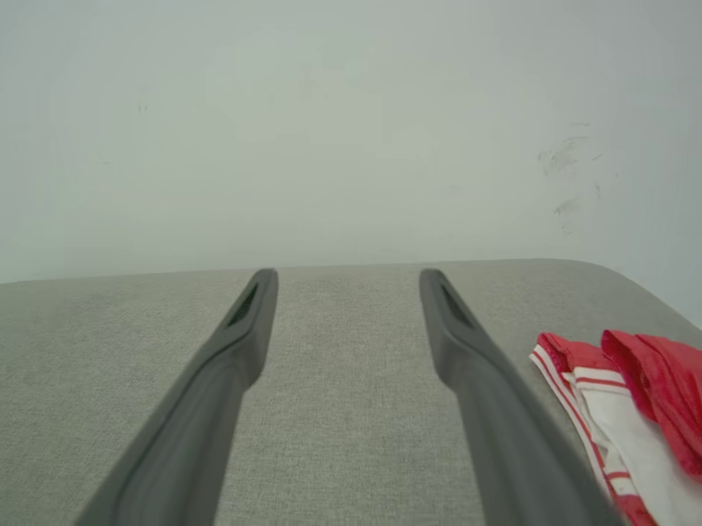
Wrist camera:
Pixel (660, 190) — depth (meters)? 0.629
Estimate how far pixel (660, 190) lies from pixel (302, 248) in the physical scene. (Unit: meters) 0.659
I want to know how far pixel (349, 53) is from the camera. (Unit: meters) 0.573
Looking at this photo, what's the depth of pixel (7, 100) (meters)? 0.639
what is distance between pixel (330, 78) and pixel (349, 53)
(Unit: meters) 0.047
